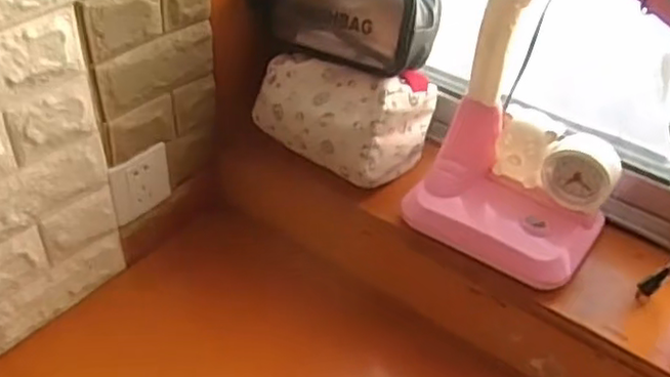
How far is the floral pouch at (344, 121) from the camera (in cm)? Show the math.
Endpoints: (259, 90), (425, 140)
Real size ≈ 22.5 cm
Size in pixels = sqrt((425 - 259)^2 + (140 - 90)^2) = 173 px
Focal length ≈ 710 px
Depth = focal length * real size / size in pixels = 710 * 22.5 / 173 = 92.3 cm
